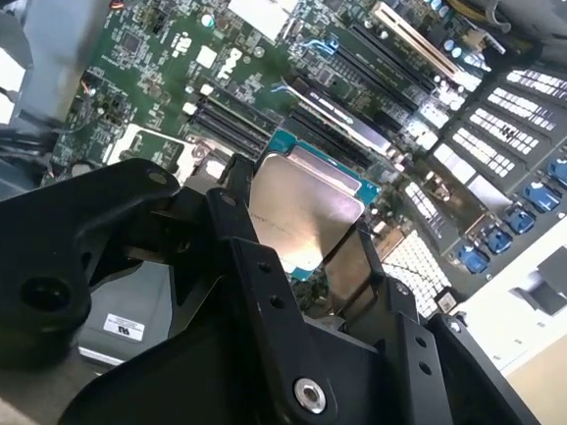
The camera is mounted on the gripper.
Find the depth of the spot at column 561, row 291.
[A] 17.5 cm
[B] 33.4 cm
[B] 33.4 cm
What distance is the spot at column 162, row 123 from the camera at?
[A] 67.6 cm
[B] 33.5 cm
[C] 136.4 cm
[B] 33.5 cm
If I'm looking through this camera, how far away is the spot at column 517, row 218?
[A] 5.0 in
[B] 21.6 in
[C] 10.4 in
[C] 10.4 in
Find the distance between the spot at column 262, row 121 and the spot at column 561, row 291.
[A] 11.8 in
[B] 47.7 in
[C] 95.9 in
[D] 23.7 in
[A] 11.8 in
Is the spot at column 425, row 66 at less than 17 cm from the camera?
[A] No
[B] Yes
[A] No
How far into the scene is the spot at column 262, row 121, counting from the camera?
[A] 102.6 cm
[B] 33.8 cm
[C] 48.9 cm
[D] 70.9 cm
[B] 33.8 cm
